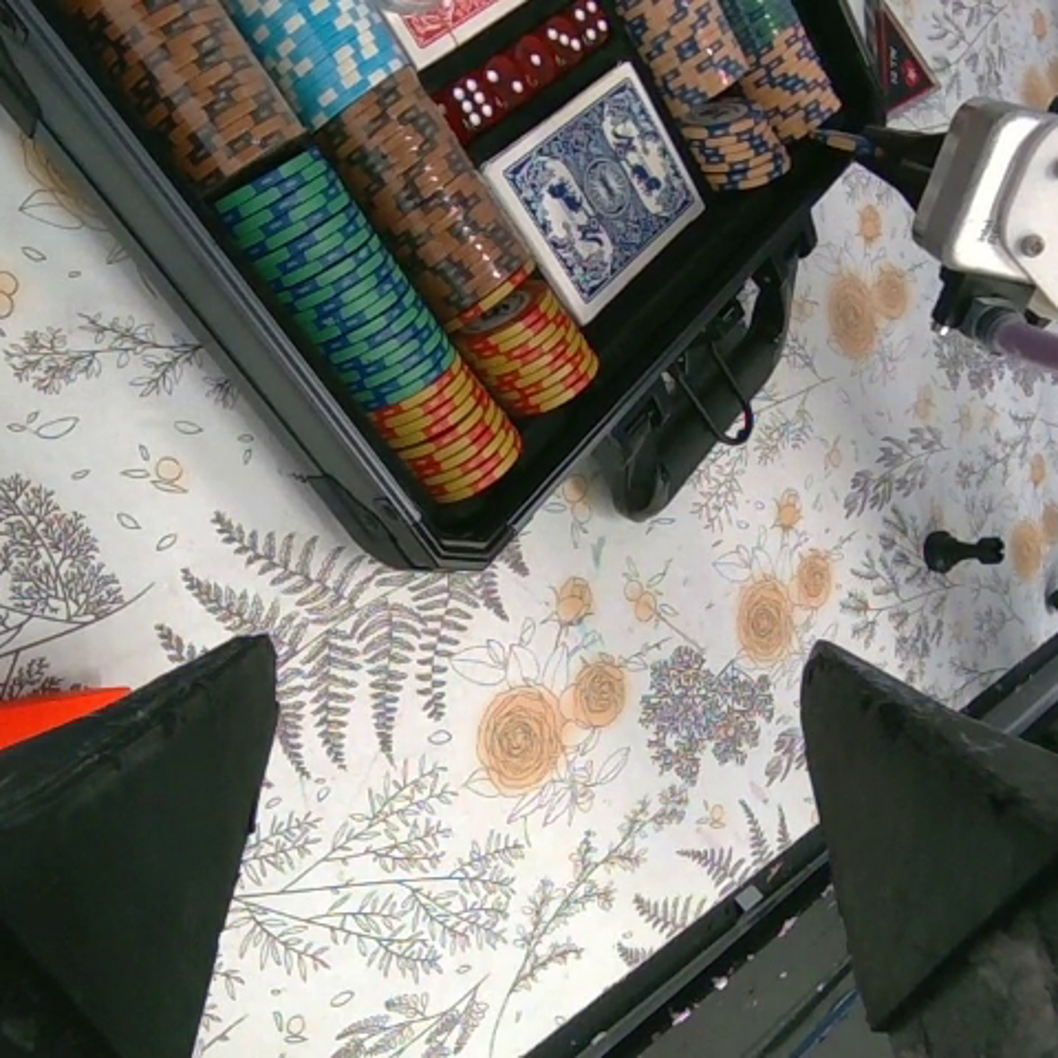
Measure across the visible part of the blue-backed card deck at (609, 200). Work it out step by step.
Actual size ~ 6.4 cm
Endpoints: (550, 117), (651, 259)
Apparent size = sqrt((651 - 550)**2 + (259 - 117)**2) = 174 px
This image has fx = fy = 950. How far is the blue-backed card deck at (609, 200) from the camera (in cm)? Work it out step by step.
Distance = focal length * actual size / apparent size = 950 * 6.4 / 174 = 34.9 cm
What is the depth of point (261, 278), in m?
0.260
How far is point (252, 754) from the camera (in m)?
0.137
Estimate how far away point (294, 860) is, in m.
0.300
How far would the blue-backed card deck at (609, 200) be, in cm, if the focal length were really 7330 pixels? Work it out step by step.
Distance = focal length * actual size / apparent size = 7330 * 6.4 / 174 = 269.6 cm
